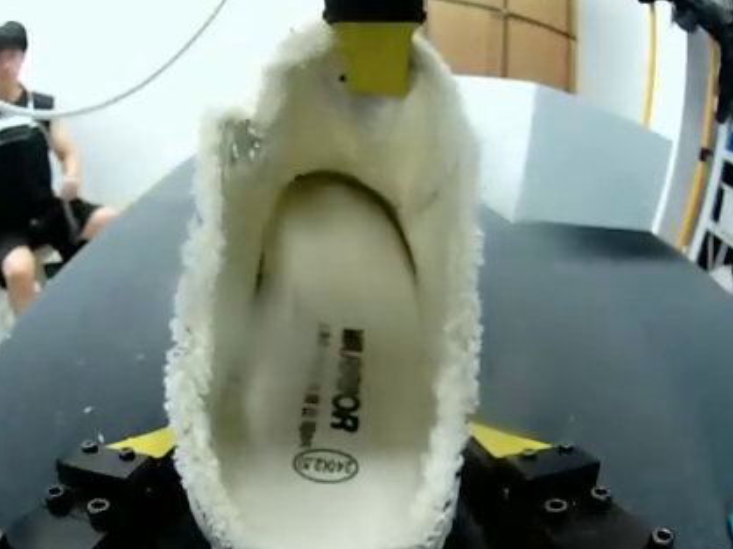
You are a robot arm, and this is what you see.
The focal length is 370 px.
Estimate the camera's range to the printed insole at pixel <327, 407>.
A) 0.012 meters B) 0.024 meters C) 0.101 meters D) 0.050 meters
C

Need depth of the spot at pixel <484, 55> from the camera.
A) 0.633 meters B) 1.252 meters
B

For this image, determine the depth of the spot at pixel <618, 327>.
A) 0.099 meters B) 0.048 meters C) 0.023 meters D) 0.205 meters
D

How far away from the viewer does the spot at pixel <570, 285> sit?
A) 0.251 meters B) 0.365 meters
A

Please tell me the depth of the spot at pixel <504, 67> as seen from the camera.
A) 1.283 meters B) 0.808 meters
A

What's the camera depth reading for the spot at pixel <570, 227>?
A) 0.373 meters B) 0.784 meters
A

